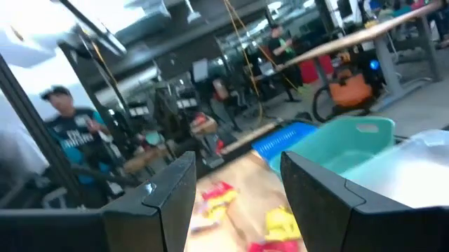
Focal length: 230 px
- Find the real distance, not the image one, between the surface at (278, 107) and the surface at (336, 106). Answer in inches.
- Taking depth into account, the surface at (278, 107) and the surface at (336, 106) are 58.6 in apart.
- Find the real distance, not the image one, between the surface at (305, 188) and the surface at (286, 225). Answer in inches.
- Taking depth into account, the surface at (305, 188) and the surface at (286, 225) are 12.5 in apart.
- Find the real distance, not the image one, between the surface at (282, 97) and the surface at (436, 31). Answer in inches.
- Taking depth into account, the surface at (282, 97) and the surface at (436, 31) are 91.5 in apart.
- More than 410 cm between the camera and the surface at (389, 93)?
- no
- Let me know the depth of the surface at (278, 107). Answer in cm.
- Seen from the camera, the surface at (278, 107) lies at a depth of 429.3 cm.
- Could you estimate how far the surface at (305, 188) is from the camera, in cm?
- The depth of the surface at (305, 188) is 8.4 cm.
